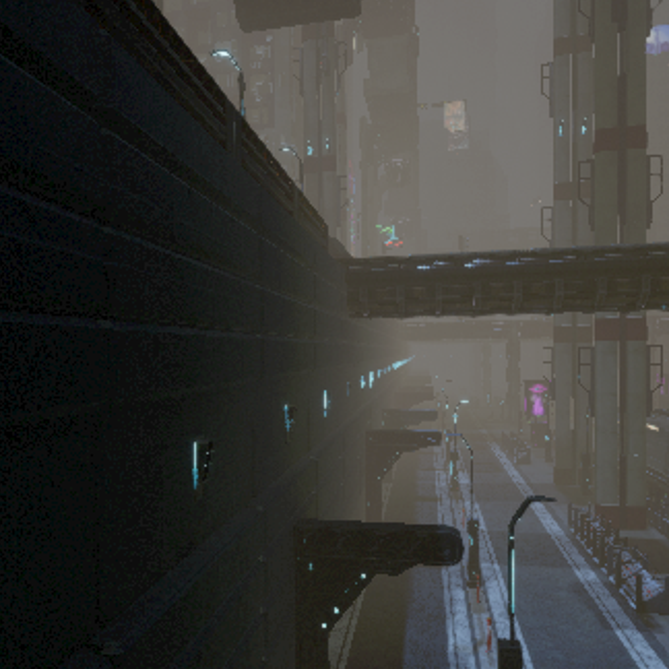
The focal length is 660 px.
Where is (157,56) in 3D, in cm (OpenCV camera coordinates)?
(-234, -360, 861)

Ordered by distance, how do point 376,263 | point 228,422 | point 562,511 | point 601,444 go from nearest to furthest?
point 228,422 → point 376,263 → point 601,444 → point 562,511

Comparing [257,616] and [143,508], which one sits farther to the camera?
[257,616]

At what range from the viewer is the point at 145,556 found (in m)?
7.20

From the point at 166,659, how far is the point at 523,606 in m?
18.8

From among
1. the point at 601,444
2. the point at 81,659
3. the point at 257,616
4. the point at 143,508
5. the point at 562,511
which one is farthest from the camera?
the point at 562,511

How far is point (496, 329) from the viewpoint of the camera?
7819 centimetres

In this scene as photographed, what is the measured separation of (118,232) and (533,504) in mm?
36245

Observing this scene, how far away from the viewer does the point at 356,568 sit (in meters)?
14.3

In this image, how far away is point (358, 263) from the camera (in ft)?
83.0

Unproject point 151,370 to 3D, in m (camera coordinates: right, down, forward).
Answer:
(-2.02, 0.40, 7.02)

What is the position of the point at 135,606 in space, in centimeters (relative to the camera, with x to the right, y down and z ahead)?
(-227, 309, 712)

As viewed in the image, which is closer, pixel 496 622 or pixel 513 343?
pixel 496 622

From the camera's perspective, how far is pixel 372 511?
32.3 meters

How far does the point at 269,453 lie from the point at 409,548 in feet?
12.3

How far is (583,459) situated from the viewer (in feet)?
135

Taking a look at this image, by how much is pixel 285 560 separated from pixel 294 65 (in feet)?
203

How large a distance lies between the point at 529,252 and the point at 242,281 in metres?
15.6

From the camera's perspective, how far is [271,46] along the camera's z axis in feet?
220

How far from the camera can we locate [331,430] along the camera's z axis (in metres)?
22.3

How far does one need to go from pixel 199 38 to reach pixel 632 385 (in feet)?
187

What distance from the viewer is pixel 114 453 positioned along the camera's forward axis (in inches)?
257

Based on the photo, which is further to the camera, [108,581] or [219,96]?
[219,96]
